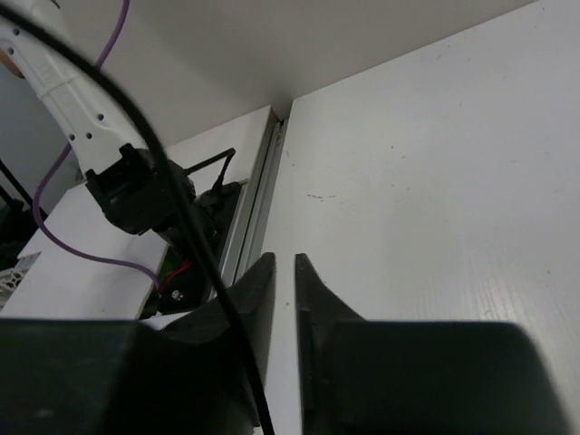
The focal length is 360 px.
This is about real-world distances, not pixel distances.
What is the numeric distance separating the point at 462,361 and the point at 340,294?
30.1cm

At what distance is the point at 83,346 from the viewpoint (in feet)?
0.105

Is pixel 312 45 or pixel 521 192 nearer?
pixel 521 192

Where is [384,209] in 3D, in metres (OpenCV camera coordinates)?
(0.089, -0.005, 0.366)

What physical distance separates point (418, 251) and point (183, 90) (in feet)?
1.716

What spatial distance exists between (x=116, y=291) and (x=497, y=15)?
67.0cm

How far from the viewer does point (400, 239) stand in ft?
1.094

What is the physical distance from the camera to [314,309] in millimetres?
86

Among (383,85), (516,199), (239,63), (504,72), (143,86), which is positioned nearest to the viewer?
(516,199)

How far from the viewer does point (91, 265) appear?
23.09 inches

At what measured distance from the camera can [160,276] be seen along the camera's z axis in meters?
0.477

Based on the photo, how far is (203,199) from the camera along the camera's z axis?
1.713 ft

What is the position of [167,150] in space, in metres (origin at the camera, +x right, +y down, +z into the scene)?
(-0.271, -0.132, 0.734)

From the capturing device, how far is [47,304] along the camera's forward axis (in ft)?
1.878

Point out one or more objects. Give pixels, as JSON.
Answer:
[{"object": "thin black cable", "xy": [194, 236]}]

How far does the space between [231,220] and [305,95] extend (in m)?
0.279

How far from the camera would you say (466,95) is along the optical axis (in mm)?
421

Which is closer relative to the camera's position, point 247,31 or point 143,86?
point 247,31
